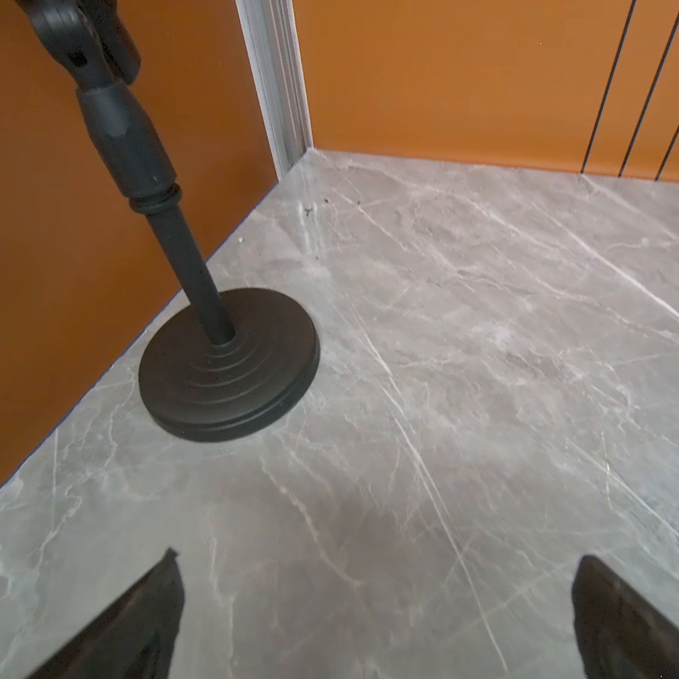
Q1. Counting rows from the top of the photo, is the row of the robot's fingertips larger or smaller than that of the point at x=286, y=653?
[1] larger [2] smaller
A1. [2] smaller

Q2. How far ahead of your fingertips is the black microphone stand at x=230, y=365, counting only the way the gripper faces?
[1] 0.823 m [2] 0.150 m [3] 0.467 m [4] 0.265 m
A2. [2] 0.150 m

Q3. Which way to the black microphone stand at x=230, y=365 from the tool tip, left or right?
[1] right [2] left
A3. [2] left

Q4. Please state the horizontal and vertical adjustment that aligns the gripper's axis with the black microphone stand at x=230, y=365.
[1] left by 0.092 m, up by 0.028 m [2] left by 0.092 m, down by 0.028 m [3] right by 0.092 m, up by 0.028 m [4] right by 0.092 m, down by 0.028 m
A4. [2] left by 0.092 m, down by 0.028 m

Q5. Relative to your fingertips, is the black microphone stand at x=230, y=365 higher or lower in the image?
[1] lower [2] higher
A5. [2] higher

